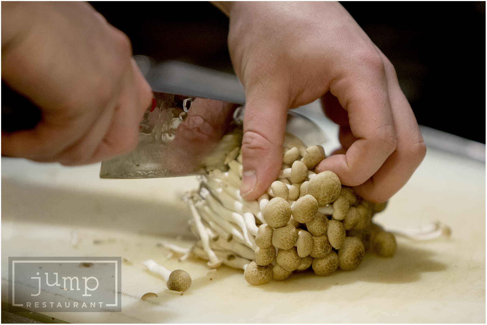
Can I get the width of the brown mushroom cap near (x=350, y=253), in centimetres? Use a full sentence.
The breadth of the brown mushroom cap near (x=350, y=253) is about 2.1 centimetres.
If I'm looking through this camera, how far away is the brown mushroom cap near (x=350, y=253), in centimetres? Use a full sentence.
The brown mushroom cap near (x=350, y=253) lies at roughly 27.7 centimetres from the camera.
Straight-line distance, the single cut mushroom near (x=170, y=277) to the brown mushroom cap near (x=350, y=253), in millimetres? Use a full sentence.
The real-world distance between the single cut mushroom near (x=170, y=277) and the brown mushroom cap near (x=350, y=253) is approximately 104 millimetres.
